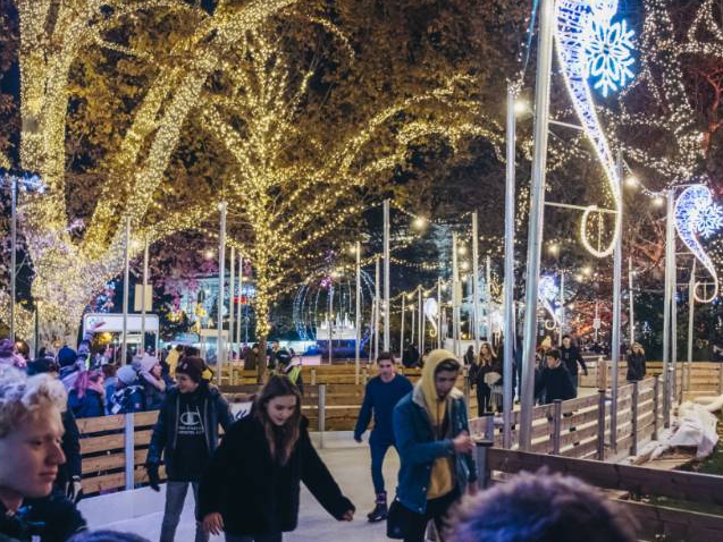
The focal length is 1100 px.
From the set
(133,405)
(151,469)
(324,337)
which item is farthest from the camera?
(324,337)

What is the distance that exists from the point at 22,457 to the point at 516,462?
20.3ft

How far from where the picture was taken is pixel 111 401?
1671cm

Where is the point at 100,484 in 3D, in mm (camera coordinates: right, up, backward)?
(-2956, -2422, -12373)

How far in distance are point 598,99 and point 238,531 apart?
22.1 metres

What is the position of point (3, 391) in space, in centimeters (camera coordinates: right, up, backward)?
(-103, -35, -314)

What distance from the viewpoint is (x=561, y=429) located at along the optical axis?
14.4 metres

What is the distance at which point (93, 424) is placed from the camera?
12.1 meters

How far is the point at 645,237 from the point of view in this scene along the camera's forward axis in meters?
40.3

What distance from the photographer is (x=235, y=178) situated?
3177cm

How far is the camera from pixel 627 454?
18.4 meters

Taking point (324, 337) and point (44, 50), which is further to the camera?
point (324, 337)

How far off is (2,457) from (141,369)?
12.9 metres

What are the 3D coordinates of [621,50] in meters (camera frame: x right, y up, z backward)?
(3.31, 2.82, -14.06)

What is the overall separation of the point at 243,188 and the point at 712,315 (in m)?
24.8

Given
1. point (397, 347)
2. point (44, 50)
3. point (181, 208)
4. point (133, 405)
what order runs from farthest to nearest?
point (397, 347)
point (181, 208)
point (44, 50)
point (133, 405)

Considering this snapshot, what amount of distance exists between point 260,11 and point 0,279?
24648 millimetres

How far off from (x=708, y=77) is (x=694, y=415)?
1163cm

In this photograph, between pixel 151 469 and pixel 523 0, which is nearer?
pixel 151 469

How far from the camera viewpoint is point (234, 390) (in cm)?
2126

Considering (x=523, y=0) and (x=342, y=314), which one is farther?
(x=342, y=314)

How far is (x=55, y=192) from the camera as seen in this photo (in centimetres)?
2305

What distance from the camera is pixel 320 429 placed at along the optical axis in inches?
786
